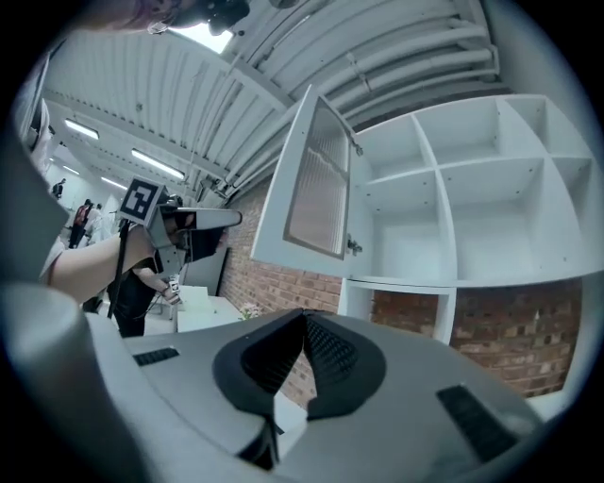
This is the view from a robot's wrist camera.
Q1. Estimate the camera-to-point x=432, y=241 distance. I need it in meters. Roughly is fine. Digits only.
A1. 0.4

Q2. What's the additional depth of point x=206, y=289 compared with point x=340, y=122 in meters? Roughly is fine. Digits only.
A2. 0.8

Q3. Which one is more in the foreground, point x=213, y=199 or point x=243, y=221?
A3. point x=243, y=221

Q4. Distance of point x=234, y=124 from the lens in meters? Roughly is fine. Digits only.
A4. 1.5

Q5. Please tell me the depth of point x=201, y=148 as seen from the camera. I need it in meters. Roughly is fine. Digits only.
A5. 1.9

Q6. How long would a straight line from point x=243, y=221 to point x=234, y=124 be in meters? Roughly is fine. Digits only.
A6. 1.4

